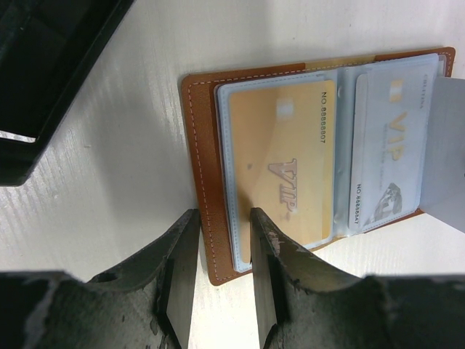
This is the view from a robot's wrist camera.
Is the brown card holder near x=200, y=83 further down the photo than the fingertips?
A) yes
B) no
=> B)
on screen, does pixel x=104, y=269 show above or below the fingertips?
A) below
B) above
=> A)
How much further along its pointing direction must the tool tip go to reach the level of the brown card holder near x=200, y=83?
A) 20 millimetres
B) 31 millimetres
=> B)
